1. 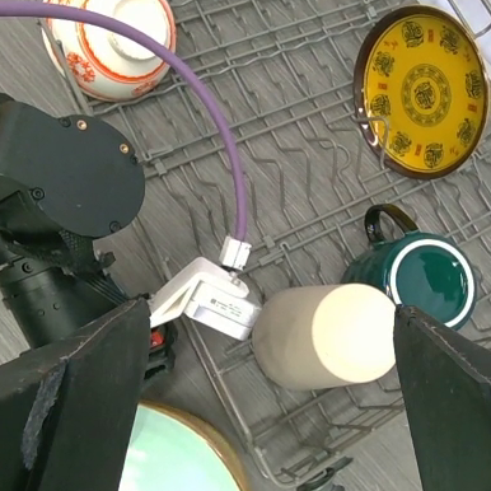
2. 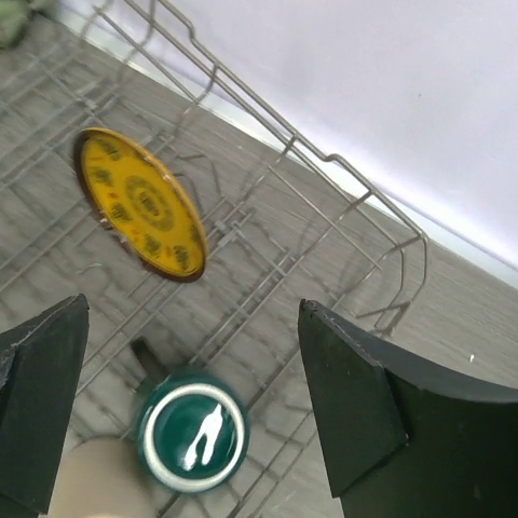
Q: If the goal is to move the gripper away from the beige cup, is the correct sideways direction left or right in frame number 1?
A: left
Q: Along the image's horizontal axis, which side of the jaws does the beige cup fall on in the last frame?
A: left
